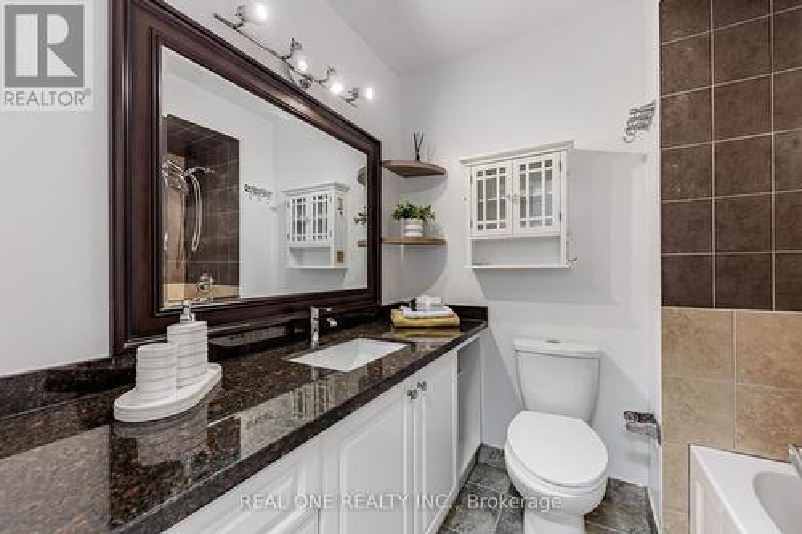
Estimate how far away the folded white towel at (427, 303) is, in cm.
188.3
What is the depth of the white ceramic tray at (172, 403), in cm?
73.8
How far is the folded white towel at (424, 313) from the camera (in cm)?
179.2
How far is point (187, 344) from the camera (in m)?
0.874
